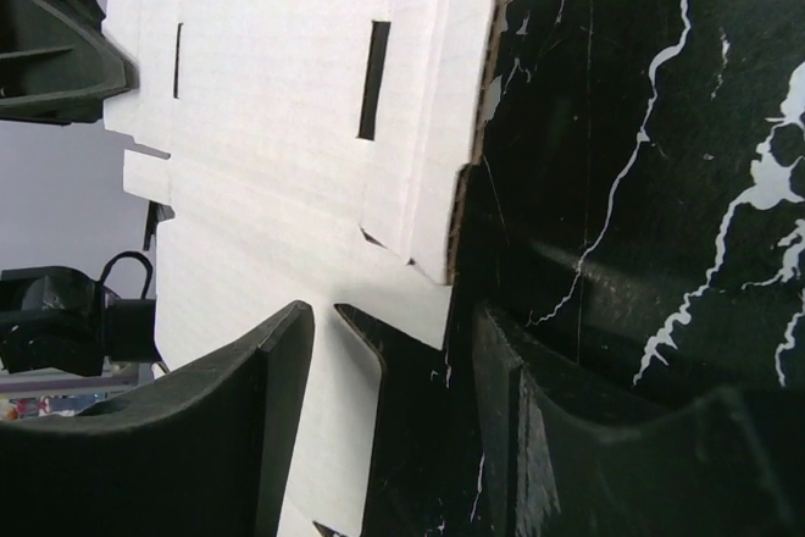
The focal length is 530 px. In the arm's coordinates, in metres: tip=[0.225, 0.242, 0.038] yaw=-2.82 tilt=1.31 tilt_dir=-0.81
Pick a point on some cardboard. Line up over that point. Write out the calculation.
Cardboard: pixel (314, 206)
Going straight down, the gripper lands at: (389, 312)
Error right in the image ≈ -0.014 m
Error up in the image ≈ 0.032 m
Image right, in the arm's axes = (cos(yaw), sin(yaw)) = (cos(-2.82), sin(-2.82)) = (-0.949, -0.316)
Image up, in the arm's axes = (-sin(yaw), cos(yaw)) = (0.316, -0.949)
Move = error right · image right + error up · image up = -0.014 · (-0.949, -0.316) + 0.032 · (0.316, -0.949) = (0.023, -0.026) m
Target = tip + move = (0.225, 0.242) + (0.023, -0.026) = (0.248, 0.216) m
Length of the move = √(0.023² + (-0.026)²) = 0.035 m
Already lined up (within 0.02 m)? 0.035 ≥ 0.02, so no
